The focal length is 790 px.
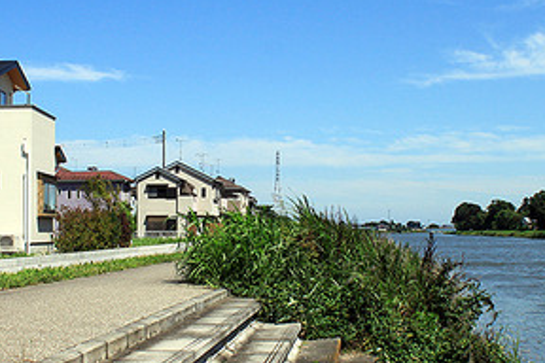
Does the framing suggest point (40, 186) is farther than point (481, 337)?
Yes

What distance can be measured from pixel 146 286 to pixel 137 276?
2874mm

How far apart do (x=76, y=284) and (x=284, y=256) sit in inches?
152

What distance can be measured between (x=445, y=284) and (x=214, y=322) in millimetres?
5532

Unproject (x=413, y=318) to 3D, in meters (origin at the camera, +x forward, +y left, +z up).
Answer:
(10.43, -1.84, -1.80)

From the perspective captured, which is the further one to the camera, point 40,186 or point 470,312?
point 40,186

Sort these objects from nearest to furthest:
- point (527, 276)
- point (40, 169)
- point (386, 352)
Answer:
1. point (386, 352)
2. point (40, 169)
3. point (527, 276)

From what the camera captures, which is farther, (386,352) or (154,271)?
(154,271)

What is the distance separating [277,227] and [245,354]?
5.60 m

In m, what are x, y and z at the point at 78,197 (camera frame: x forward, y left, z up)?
(64.55, 16.01, -1.34)

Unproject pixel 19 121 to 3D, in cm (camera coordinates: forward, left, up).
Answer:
(2507, 811, 190)

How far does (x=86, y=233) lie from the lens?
76.2 ft

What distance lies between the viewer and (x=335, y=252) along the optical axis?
12.2 metres

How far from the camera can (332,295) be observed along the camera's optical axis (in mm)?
10033

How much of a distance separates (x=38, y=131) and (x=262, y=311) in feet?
59.6

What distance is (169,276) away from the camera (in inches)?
567

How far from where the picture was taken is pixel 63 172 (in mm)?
77441

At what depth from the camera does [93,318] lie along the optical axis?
790 centimetres

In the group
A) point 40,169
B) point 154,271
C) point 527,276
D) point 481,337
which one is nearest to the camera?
point 481,337

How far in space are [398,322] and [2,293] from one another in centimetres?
571

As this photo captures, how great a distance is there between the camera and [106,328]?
7096 mm

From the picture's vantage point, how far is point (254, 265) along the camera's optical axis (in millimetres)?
11183

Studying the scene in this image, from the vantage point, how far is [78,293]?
1105 cm
